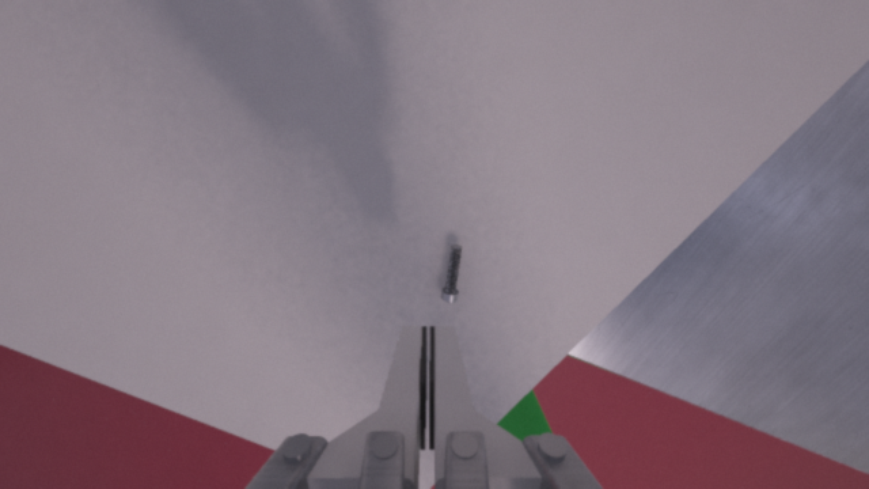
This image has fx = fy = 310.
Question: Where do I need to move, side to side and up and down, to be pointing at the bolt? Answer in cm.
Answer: Right 1cm and up 1cm

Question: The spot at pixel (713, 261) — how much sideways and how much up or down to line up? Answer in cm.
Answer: Right 13cm and up 1cm

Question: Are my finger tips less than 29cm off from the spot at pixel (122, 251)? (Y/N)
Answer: Y

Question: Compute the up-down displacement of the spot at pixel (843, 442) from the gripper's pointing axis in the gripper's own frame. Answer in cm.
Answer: Down 12cm

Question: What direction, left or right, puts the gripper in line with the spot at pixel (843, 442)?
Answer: Right

